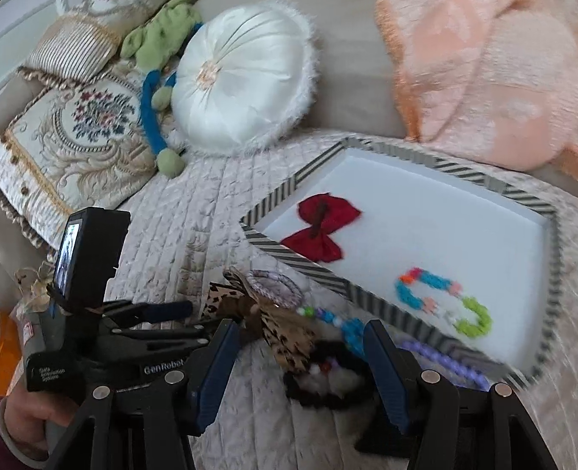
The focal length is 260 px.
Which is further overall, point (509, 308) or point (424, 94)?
point (424, 94)

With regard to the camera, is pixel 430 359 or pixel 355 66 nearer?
pixel 430 359

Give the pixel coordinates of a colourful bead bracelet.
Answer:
(442, 301)

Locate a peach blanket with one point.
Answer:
[506,63]

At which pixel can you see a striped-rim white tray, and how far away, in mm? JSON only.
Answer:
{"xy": [305, 263], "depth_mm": 235}

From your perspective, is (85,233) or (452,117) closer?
(85,233)

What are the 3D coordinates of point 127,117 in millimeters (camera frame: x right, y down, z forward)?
(-410, -308, 529)

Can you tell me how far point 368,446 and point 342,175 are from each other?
0.34m

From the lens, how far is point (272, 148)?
0.51 metres

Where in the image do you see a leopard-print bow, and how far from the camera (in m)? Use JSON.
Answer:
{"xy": [280, 330], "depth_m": 0.192}

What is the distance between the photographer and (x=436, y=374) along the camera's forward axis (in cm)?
6.8

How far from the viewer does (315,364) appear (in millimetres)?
186

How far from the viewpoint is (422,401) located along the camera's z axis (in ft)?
0.20

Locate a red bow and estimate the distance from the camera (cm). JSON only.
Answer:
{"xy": [323, 229], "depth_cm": 28.5}

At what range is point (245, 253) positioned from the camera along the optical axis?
0.31m

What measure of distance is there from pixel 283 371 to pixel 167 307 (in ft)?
0.40

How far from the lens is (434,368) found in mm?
164

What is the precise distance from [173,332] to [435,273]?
0.23 m

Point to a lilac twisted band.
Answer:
(274, 288)

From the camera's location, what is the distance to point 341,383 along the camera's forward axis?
6.94 inches

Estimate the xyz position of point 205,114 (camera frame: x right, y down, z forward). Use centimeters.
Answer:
(-17.2, -25.1, 48.2)

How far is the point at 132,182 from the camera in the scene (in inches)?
21.49

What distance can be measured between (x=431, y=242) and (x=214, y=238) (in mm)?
267
